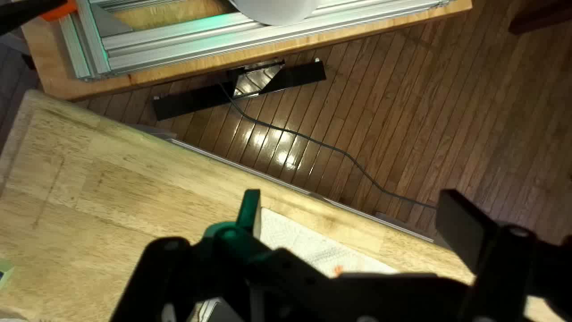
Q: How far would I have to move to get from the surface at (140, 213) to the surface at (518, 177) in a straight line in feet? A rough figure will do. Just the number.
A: 5
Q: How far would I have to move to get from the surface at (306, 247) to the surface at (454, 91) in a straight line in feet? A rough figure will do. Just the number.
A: 4
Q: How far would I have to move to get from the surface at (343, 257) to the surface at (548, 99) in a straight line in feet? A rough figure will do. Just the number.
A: 5
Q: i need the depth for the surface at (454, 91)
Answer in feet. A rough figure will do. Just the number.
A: 5
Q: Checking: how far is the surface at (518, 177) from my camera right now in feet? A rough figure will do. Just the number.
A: 5
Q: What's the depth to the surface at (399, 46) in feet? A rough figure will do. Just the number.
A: 4
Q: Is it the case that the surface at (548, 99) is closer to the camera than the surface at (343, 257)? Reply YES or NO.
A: NO.
